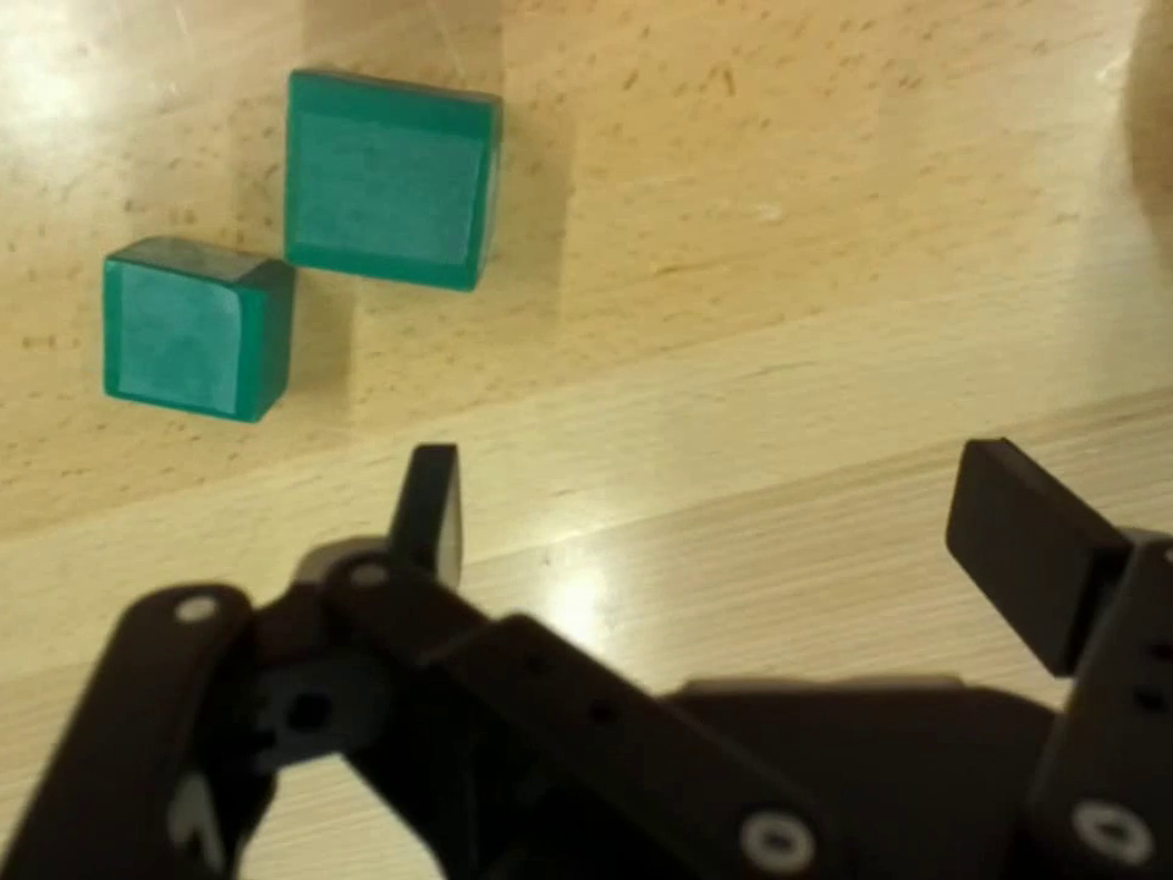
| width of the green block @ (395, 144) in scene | 4.1 centimeters |
